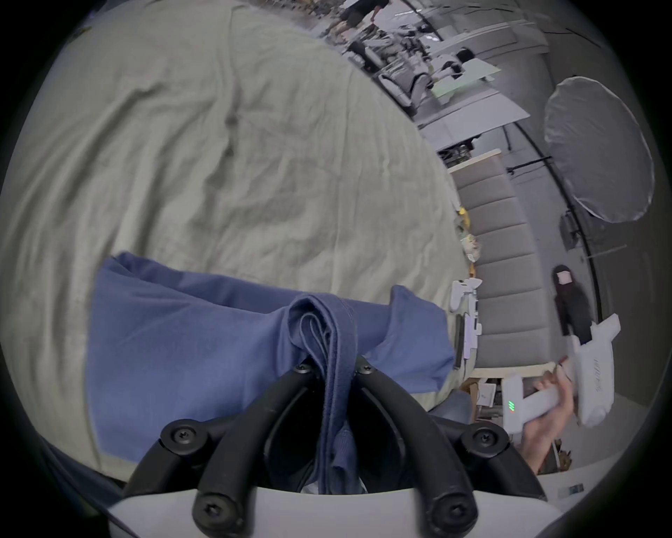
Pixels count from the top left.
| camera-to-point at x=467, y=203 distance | 89.4 cm |
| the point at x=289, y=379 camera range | 7.9 cm |
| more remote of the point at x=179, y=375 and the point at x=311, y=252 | The point at x=311, y=252 |
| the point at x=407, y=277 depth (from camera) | 32.5 cm |
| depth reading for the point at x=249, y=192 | 15.4 cm |
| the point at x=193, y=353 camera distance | 9.5 cm |
